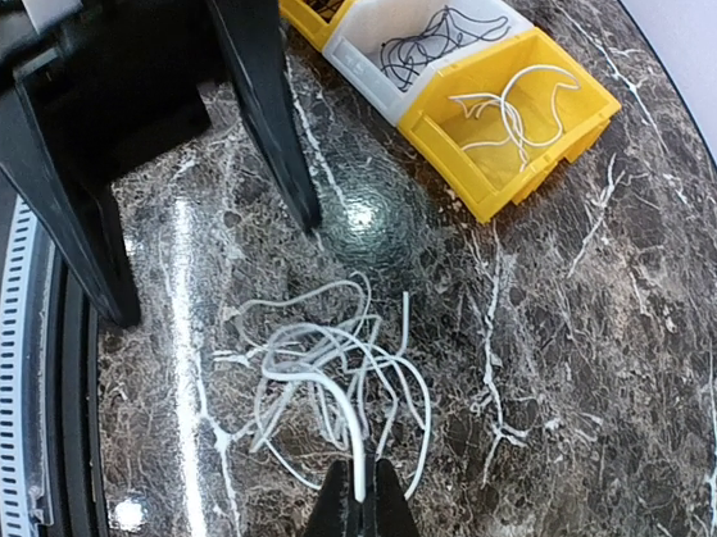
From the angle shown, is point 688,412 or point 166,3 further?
point 688,412

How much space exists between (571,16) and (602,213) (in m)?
0.324

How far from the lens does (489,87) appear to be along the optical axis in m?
0.405

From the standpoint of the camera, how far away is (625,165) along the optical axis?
41.4 cm

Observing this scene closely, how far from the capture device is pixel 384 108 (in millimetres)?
382

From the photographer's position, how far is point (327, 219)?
14.95 inches

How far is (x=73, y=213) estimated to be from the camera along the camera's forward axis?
98 mm

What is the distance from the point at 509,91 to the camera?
0.433 metres

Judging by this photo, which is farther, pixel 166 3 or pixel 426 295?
pixel 426 295

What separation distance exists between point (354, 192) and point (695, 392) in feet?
1.279

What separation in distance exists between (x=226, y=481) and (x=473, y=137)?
0.380m

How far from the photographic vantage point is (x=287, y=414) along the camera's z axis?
325 mm

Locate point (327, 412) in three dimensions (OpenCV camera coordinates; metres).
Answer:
(-0.024, 0.111, 0.328)

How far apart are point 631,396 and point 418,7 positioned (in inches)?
17.53

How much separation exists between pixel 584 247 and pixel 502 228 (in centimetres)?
8.6

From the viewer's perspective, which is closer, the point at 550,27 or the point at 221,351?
the point at 221,351

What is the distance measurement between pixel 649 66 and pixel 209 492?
0.716 m

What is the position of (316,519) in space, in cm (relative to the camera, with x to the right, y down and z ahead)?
(-0.7, 4.4, 6.8)

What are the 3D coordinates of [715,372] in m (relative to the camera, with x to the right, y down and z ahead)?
(0.364, 0.110, 0.340)

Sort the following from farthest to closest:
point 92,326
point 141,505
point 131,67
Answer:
point 92,326 → point 141,505 → point 131,67

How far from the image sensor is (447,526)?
0.979 ft

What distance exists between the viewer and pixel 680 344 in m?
0.349

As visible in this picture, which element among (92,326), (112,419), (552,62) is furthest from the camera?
(552,62)
